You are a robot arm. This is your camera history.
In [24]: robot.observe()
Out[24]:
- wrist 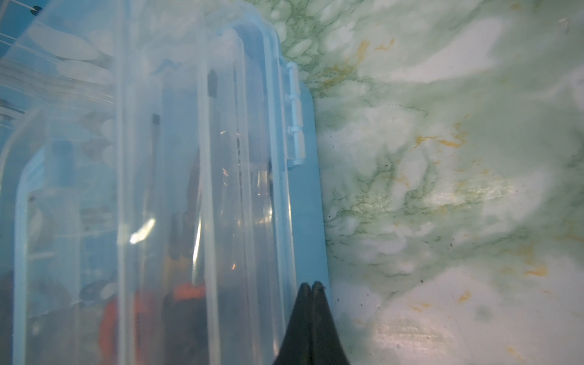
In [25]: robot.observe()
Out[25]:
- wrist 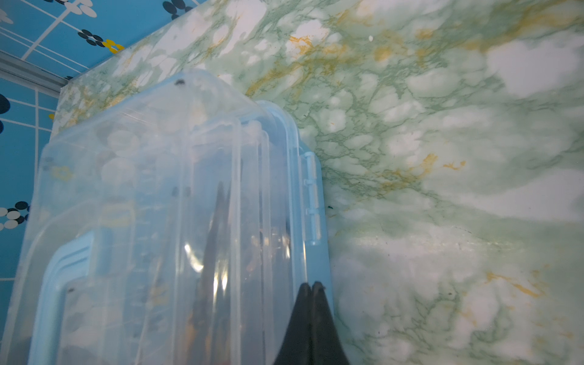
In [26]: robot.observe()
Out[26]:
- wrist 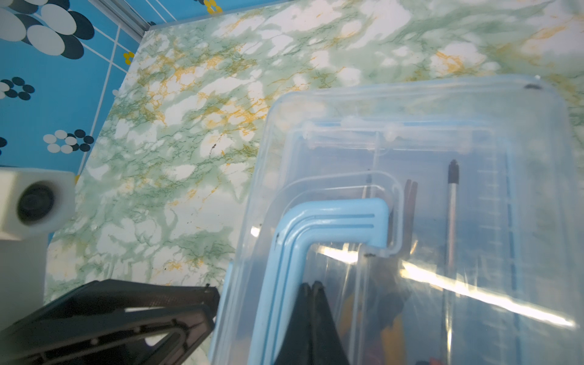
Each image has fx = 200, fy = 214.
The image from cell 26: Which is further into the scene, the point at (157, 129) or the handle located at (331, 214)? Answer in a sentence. Depth comparison of the point at (157, 129) and the handle located at (331, 214): the farther is the point at (157, 129).
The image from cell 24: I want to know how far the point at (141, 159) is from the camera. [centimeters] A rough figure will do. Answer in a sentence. The depth of the point at (141, 159) is 8 centimeters.
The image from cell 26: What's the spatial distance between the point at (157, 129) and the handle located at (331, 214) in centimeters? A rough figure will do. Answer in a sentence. The actual distance between the point at (157, 129) and the handle located at (331, 214) is close to 40 centimeters.
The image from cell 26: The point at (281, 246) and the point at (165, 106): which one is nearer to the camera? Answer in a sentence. From the camera's viewpoint, the closer of the point at (281, 246) and the point at (165, 106) is the point at (281, 246).
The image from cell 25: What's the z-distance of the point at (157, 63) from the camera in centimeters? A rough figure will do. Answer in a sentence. In camera coordinates, the point at (157, 63) has a depth of 33 centimeters.
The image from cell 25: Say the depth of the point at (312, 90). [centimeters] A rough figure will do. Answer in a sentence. The depth of the point at (312, 90) is 21 centimeters.
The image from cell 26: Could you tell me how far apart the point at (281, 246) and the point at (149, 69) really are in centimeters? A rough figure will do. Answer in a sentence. The Euclidean distance from the point at (281, 246) to the point at (149, 69) measures 52 centimeters.
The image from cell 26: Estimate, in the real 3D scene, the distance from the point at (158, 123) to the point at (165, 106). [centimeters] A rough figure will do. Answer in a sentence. The straight-line distance between the point at (158, 123) and the point at (165, 106) is 3 centimeters.
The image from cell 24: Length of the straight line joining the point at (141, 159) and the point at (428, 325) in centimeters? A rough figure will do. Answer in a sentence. Measured point to point, the point at (141, 159) and the point at (428, 325) are 18 centimeters apart.
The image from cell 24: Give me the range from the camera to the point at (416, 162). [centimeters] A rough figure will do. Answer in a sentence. Relative to the camera, the point at (416, 162) sits at a depth of 14 centimeters.
